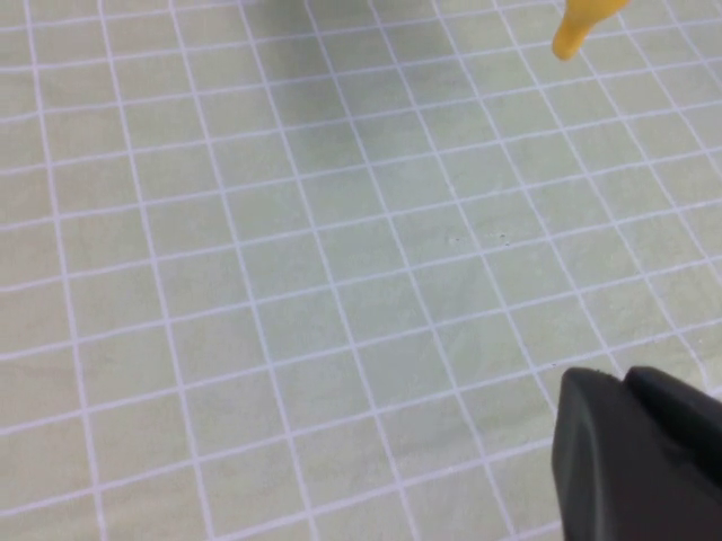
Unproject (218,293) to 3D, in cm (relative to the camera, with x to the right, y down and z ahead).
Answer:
(-8.0, 0.4, 39.5)

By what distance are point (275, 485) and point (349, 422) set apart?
0.050 m

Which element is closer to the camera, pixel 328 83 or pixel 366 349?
pixel 366 349

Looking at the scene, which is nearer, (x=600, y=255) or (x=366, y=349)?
(x=366, y=349)

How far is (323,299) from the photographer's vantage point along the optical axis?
40.0cm

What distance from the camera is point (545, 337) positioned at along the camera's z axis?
0.404m

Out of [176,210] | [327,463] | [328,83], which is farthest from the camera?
[328,83]

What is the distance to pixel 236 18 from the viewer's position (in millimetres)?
500

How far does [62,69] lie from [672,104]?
1.419 feet

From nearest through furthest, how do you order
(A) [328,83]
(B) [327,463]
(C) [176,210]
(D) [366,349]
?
(B) [327,463]
(D) [366,349]
(C) [176,210]
(A) [328,83]

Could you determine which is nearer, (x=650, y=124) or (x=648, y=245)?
(x=648, y=245)

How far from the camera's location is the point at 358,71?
0.488 meters

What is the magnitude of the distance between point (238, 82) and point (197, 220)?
0.377ft

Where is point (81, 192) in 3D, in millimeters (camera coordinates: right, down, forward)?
(-166, -57, 417)

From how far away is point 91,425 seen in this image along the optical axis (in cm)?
35.3

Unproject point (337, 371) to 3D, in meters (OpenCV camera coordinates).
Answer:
(-0.011, 0.048, 0.380)

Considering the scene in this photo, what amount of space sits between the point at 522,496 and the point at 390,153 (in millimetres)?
230

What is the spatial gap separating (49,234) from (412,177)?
224 millimetres

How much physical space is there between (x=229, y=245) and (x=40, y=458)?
15.3cm

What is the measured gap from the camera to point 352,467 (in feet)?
1.171

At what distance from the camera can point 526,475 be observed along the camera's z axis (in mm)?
365

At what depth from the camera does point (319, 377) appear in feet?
1.239

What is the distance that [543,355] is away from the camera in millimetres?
398
